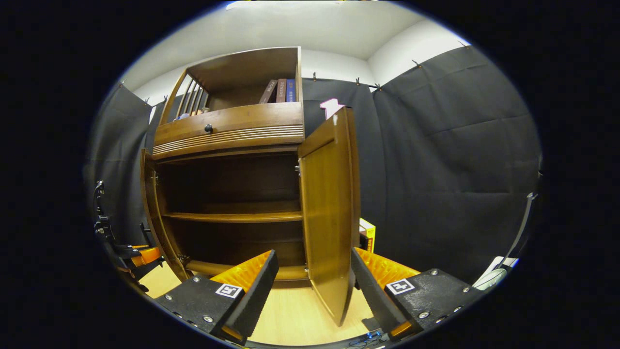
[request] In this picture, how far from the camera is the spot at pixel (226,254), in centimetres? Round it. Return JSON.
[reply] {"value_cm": 61}
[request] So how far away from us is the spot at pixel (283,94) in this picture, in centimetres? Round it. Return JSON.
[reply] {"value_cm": 63}
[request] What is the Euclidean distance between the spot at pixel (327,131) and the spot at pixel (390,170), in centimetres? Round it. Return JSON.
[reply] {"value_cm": 96}
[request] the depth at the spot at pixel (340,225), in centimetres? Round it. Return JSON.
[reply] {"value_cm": 19}
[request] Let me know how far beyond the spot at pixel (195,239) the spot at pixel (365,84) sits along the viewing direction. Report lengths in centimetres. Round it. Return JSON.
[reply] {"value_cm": 53}
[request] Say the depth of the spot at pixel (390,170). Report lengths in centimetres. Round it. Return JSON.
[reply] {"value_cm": 99}
